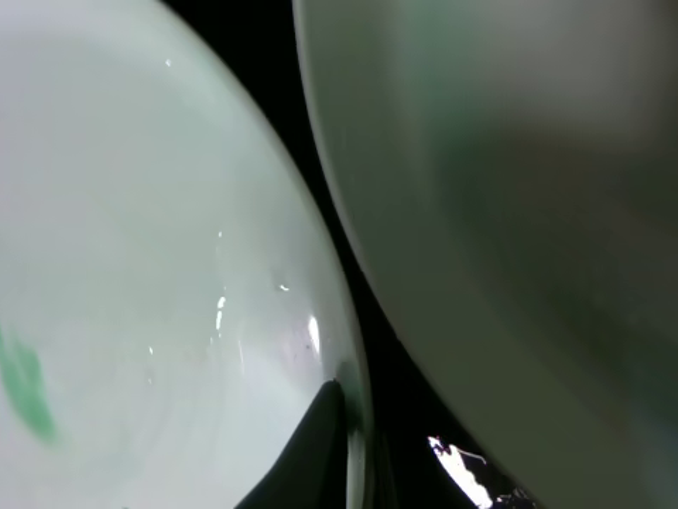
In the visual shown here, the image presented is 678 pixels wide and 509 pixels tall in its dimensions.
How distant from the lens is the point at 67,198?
0.109 meters

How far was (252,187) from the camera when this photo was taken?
0.094 m

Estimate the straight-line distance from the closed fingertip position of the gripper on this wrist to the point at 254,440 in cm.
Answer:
2.7

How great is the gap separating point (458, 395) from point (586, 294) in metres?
0.029

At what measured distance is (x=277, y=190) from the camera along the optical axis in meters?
0.093

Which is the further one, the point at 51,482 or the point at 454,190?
the point at 51,482

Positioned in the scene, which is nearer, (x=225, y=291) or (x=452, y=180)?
(x=452, y=180)

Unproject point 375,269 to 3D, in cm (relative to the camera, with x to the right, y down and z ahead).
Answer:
(0.7, 0.3, 8.4)

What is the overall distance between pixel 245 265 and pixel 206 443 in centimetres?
4.7

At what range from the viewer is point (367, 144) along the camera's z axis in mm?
81

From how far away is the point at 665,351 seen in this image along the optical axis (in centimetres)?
7.8

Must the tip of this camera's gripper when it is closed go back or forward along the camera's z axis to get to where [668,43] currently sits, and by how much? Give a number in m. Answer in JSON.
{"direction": "back", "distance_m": 0.026}

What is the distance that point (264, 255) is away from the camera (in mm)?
97

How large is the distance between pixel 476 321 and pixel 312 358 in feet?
0.117

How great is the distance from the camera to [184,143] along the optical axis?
0.097m

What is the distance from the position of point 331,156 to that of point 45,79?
2.80 inches

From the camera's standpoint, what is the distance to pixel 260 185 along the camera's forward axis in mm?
94

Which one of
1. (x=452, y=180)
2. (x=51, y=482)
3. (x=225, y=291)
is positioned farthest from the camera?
(x=51, y=482)

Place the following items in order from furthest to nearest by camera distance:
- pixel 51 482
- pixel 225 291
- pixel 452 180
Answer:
pixel 51 482, pixel 225 291, pixel 452 180

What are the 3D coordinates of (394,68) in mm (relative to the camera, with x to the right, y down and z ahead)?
(10, -32, 78)

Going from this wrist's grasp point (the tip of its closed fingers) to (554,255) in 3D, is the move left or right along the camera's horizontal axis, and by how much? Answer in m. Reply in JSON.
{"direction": "right", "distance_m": 0.034}

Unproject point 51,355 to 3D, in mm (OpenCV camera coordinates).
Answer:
(-75, 27, 122)

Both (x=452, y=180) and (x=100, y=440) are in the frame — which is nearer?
(x=452, y=180)

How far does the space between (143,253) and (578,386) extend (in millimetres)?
95

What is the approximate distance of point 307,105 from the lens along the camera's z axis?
8.8cm

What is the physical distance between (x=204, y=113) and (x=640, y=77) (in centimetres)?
7.9

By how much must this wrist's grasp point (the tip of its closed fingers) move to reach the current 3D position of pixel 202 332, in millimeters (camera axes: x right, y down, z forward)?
(-34, -17, 11)
